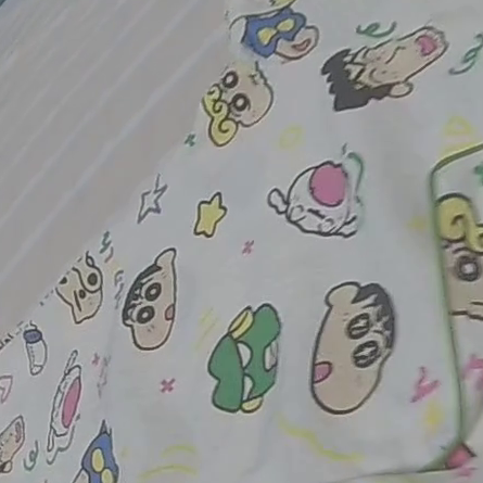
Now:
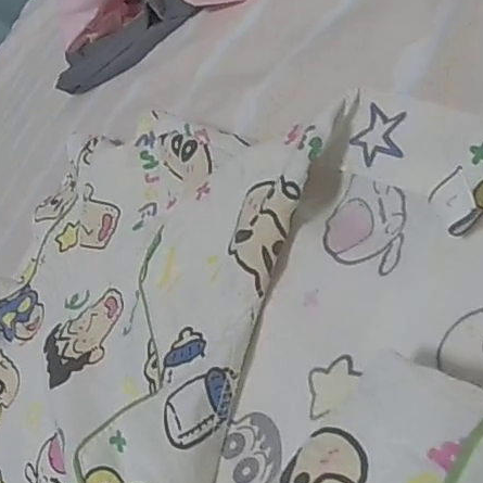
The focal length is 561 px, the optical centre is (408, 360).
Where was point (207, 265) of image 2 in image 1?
out of view
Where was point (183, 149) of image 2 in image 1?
out of view
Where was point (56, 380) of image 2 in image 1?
[345, 104]
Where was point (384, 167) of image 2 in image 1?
out of view
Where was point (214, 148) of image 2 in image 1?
out of view
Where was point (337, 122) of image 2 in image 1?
out of view
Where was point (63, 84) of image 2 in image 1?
out of view
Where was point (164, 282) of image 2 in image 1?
out of view
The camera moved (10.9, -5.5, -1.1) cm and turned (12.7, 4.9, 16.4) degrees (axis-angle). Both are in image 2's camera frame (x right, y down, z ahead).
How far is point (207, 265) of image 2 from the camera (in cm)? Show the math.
Match in image 1: out of view, so can't triangulate
Depth ≈ 21.8 cm
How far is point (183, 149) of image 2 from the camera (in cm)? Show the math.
Match in image 1: out of view, so can't triangulate
Depth ≈ 23.7 cm
